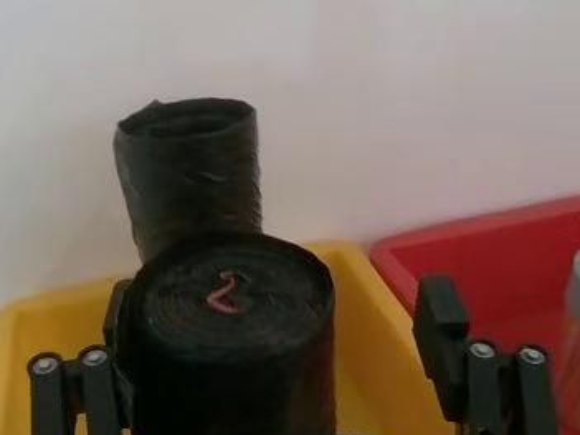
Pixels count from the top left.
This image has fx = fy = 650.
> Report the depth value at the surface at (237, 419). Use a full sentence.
The surface at (237, 419) is at a depth of 14.4 centimetres.
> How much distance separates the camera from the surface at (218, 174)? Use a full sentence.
The surface at (218, 174) sits 22.3 centimetres from the camera.
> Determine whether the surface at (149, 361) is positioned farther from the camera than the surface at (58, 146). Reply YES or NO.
NO.
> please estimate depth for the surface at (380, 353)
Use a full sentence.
From the viewpoint of this photo, the surface at (380, 353) is 30.8 centimetres away.
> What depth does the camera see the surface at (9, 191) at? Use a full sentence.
The photo places the surface at (9, 191) at a depth of 29.3 centimetres.
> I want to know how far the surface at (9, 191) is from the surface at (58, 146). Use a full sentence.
As the crow flies, the surface at (9, 191) to the surface at (58, 146) is 3.2 centimetres.
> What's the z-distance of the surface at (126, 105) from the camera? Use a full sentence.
The camera is separated from the surface at (126, 105) by 28.9 centimetres.
